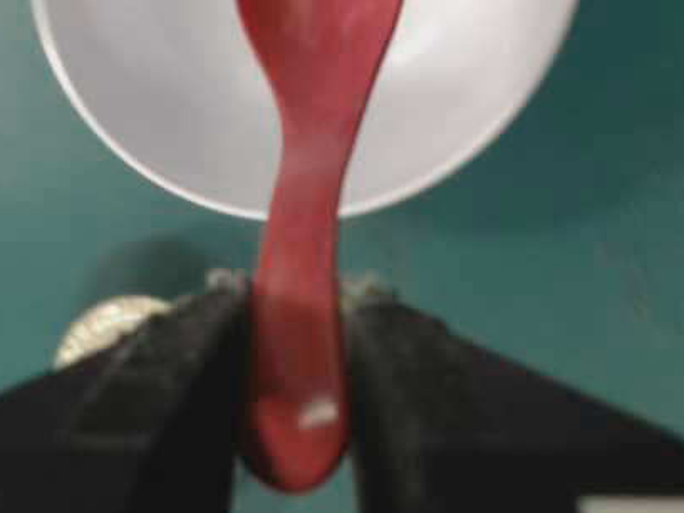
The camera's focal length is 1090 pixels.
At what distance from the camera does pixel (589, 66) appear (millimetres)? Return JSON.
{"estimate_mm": 330}

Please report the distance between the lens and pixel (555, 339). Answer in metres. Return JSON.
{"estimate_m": 0.340}

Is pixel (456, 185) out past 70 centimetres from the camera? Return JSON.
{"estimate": false}

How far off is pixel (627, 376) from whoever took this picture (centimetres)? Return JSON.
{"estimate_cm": 33.6}

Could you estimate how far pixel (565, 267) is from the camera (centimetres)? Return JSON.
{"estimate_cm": 33.7}

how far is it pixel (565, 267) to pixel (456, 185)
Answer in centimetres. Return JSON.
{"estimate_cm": 4.2}

